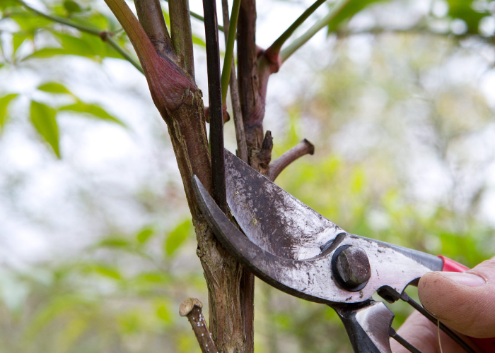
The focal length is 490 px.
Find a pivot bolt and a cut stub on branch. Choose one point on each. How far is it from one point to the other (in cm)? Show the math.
Pivot bolt: at (351, 267), depth ≈ 16.5 cm
Cut stub on branch: at (290, 158), depth ≈ 17.6 cm
Gap across the image ≈ 4.2 cm
Depth gap = 17.6 − 16.5 = 1.1 cm
Distance = √(gap across the image² + depth gap²) = √(4.2² + 1.1²) = 4.3 cm
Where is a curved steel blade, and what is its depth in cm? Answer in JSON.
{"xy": [311, 269], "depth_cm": 16.1}
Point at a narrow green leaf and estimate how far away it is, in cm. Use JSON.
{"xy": [91, 111], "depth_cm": 24.6}
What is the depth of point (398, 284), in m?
0.185
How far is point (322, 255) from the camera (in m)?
0.168
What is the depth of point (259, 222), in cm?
16.1
